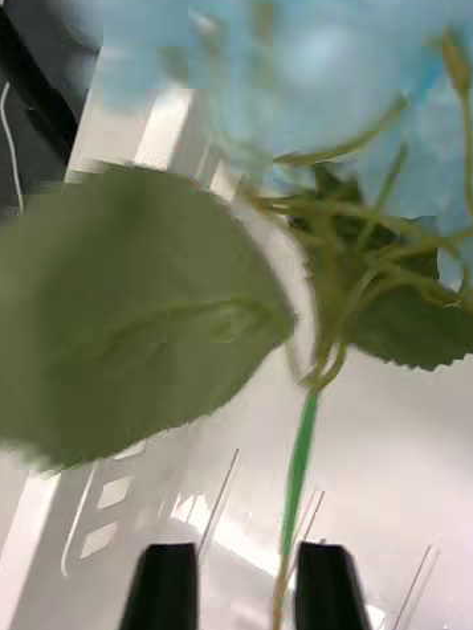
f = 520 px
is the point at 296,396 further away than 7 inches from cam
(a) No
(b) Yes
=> b
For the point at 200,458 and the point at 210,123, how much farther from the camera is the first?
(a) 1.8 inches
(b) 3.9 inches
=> b
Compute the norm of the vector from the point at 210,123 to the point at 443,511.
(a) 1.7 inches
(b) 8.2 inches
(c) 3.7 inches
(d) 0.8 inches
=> b
